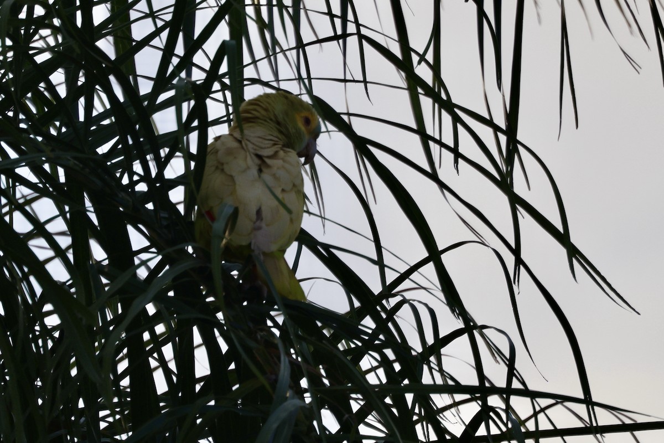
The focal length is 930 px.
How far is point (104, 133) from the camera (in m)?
1.12
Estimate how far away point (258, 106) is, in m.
1.59
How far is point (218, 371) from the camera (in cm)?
107.8
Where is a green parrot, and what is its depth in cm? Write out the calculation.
Pixel: (261, 183)
Endpoints: (259, 279), (271, 93)
Size in pixels = √((271 − 259)² + (279 − 93)²) = 186 px
Actual size ≈ 26.0 cm
Distance from the camera = focal length × actual size / size in pixels = 930 × 26.0 / 186 = 130.0 cm
